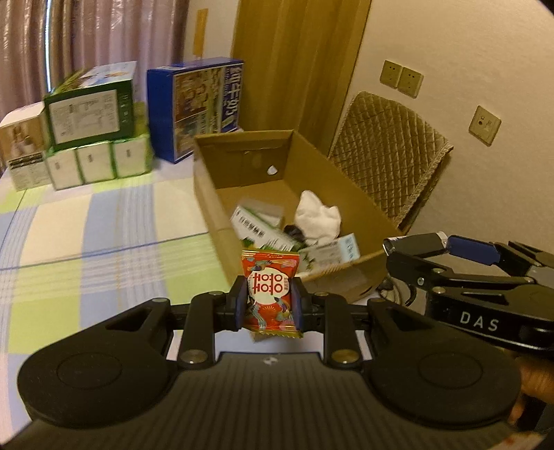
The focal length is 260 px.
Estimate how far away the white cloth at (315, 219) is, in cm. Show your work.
Real size ≈ 8.0 cm
Endpoints: (295, 213), (339, 227)
Apparent size = √((339 − 295)² + (227 − 213)²) = 46 px
Depth = focal length × real size / apparent size = 260 × 8.0 / 46 = 45.2 cm
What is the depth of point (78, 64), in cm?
91.9
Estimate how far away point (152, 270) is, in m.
0.37
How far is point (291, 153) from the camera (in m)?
0.55
